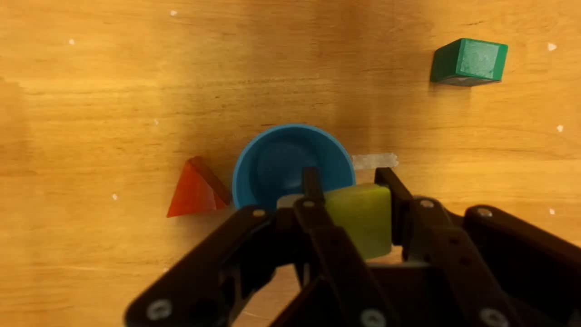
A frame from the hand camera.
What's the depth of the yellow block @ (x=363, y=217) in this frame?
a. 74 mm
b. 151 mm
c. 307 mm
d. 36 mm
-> b. 151 mm
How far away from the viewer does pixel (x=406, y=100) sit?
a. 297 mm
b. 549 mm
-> a. 297 mm
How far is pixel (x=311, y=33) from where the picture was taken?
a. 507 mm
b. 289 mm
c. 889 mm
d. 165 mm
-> b. 289 mm
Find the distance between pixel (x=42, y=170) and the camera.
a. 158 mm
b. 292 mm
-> b. 292 mm
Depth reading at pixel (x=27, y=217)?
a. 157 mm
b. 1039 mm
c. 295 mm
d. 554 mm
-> c. 295 mm
